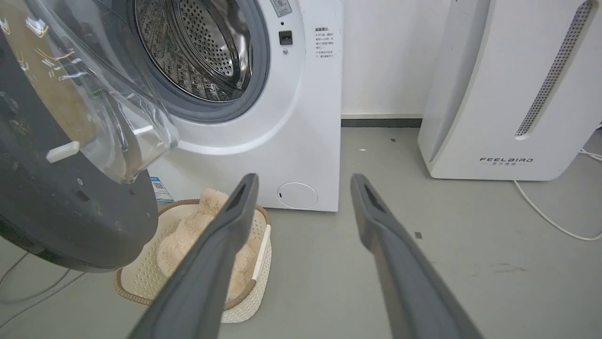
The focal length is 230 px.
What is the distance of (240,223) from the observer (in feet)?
0.27

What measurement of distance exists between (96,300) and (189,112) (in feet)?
1.73

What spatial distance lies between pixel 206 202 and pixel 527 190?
0.93 m

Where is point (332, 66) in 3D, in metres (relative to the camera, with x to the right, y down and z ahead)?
(0.058, -0.175, 0.400)

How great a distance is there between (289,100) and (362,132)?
2.053ft

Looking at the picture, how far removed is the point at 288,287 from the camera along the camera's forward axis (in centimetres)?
54.0

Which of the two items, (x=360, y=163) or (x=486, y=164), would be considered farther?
(x=360, y=163)

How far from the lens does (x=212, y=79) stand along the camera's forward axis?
2.672 feet

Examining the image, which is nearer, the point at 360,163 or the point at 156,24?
the point at 156,24

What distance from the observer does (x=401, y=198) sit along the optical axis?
71.6cm

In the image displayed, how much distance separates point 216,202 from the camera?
0.52 m

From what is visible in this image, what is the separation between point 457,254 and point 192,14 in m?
1.00

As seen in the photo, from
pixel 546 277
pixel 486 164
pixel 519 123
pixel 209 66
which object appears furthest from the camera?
pixel 209 66

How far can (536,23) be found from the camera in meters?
0.42

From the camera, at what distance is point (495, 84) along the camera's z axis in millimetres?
515

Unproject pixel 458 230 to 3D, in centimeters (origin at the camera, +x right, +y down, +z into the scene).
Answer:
(42.8, 17.3, 61.1)

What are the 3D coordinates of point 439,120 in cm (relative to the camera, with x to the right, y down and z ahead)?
(41.3, -13.6, 67.6)

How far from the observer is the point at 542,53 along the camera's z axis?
0.45 meters

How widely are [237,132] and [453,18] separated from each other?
0.61 metres

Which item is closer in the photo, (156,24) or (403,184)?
(156,24)

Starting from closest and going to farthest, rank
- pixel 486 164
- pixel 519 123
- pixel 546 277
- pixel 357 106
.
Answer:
1. pixel 546 277
2. pixel 519 123
3. pixel 486 164
4. pixel 357 106

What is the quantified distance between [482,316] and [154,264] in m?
0.72

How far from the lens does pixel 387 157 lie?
0.88 meters
